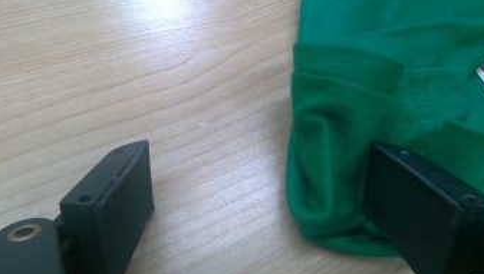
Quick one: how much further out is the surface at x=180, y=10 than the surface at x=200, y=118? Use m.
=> 0.031
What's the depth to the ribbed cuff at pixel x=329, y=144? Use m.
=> 0.092
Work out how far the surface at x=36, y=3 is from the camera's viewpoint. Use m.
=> 0.149
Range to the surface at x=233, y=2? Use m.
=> 0.159
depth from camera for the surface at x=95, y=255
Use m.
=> 0.063
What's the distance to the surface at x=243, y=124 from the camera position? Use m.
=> 0.122
